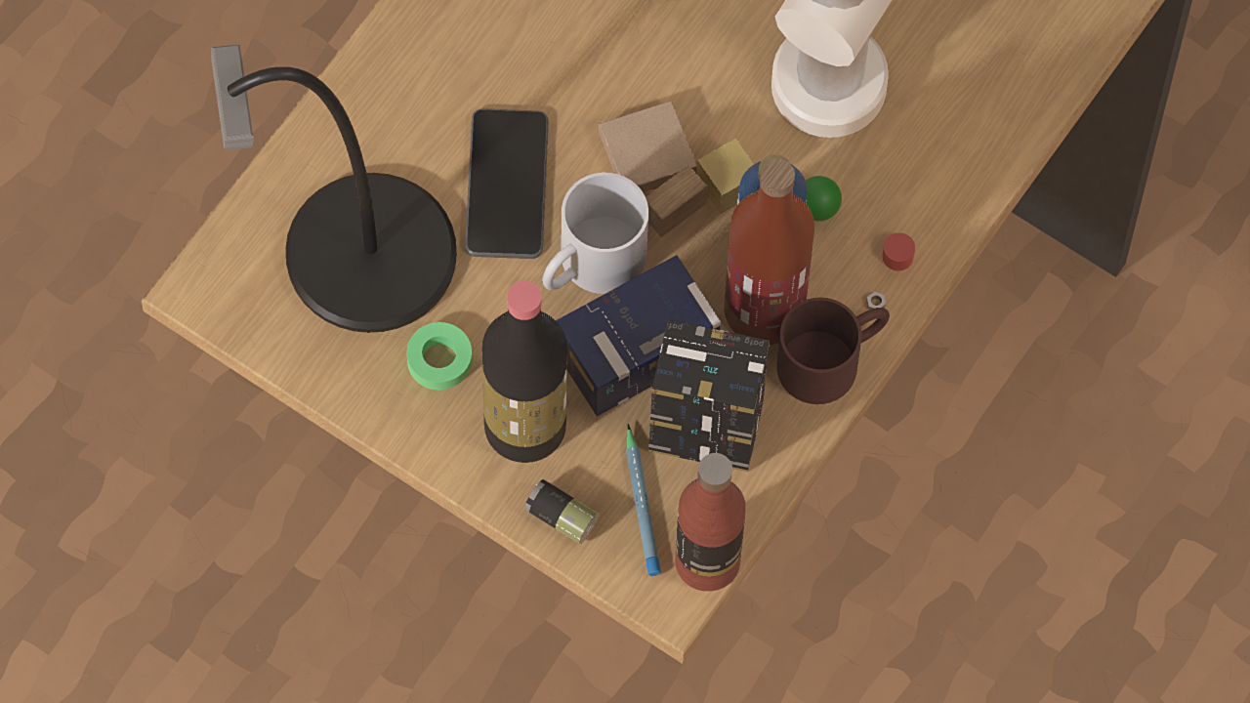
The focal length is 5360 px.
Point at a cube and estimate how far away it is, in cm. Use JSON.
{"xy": [724, 174], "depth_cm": 500.8}
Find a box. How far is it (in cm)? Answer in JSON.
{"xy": [707, 393], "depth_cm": 479.9}
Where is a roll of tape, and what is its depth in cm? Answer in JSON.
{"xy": [431, 339], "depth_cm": 496.8}
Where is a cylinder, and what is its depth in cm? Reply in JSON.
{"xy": [898, 251], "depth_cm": 500.3}
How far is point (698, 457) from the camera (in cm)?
493.2
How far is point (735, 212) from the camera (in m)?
4.829
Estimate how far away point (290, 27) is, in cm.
593.2
